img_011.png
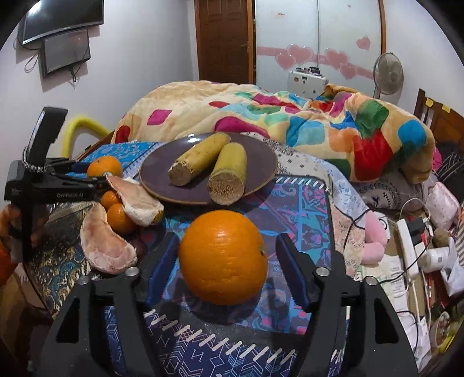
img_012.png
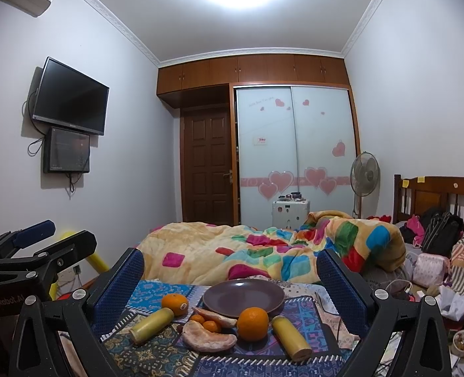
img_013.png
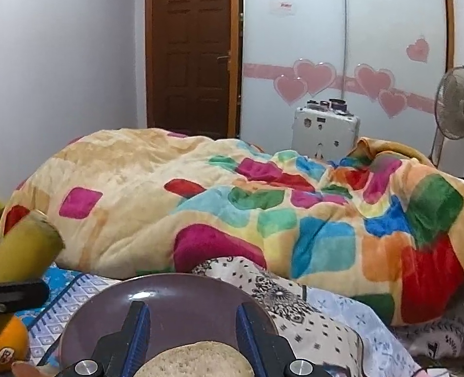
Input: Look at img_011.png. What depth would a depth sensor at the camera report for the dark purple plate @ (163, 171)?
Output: 249 mm.
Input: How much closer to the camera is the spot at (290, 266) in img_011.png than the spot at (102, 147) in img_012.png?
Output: 1420 mm.
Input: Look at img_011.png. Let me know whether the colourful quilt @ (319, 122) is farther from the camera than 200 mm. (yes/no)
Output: Yes.
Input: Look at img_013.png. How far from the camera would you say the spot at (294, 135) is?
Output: 1731 mm.
